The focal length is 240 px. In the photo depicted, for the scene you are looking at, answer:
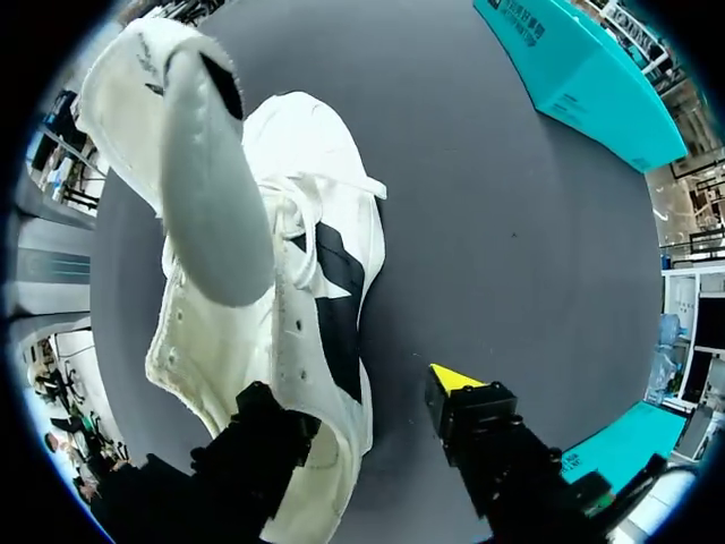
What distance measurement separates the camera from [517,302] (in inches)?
6.86

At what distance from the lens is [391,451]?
0.549ft

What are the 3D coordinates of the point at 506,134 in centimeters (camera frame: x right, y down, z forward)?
(12.8, -14.4, 17.9)

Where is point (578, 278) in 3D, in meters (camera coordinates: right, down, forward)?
(0.201, -0.001, 0.177)

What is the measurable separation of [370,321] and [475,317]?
0.08m

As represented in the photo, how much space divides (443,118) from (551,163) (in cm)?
12.5

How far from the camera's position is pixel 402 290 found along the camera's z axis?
6.76 inches

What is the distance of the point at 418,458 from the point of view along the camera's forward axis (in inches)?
6.60

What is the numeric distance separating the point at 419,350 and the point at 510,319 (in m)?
0.08

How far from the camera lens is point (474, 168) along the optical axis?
0.18 metres

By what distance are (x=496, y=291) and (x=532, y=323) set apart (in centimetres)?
5.0

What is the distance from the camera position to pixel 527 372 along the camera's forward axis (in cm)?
17.3

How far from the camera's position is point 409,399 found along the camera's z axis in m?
0.17

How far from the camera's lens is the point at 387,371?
170mm

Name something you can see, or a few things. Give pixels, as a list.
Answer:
- teal box (590,67)
